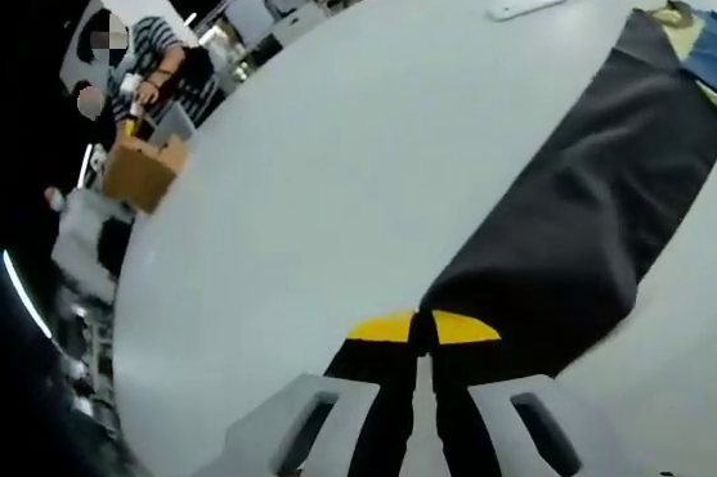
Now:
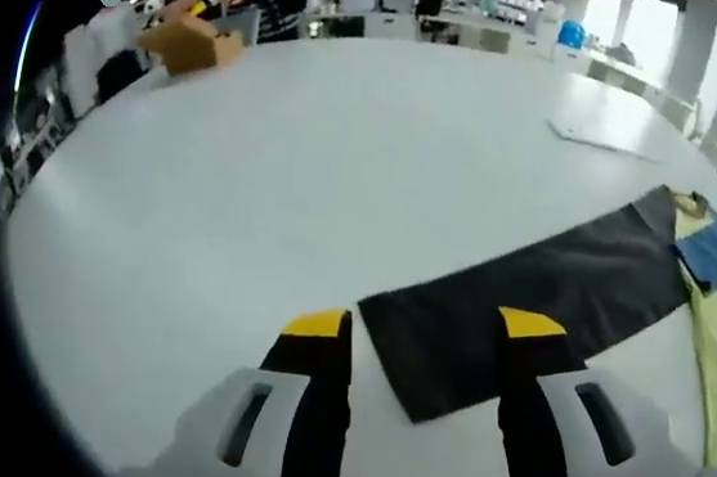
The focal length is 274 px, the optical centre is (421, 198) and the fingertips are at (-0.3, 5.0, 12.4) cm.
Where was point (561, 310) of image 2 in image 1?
[606, 214]
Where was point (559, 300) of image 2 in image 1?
[599, 201]
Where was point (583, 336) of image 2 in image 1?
[641, 237]
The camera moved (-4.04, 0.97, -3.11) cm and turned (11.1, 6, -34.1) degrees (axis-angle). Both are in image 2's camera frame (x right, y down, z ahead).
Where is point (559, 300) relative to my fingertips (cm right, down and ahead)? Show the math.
In image 1: (599, 201)
Lens distortion: large, but it mostly cancels out here
Corrected for the turn = (599, 201) rotated by (-11.1, -6, 34.1) degrees = (524, 342)
Disparity in y = 342 - 300 = 42 px
Pixels from centre = 342 - 198 = 144 px
Depth = (focal length * move down - pixels from centre * move ahead) / disparity = (274 * 0.97 - 144 * (-3.11)) / 42 = (265.78 - (-447.84)) / 42 = 713.62 / 42 = 17.0 cm
Right of the camera ~ 10.0 cm
Down from the camera ~ 7.4 cm
Offset = (right, down, depth) - fingertips = (10.0, 7.4, 17.0) - (-0.3, 5.0, 12.4) = (10.3, 2.4, 4.6) cm
If I closed now, would that point be between the fingertips? no
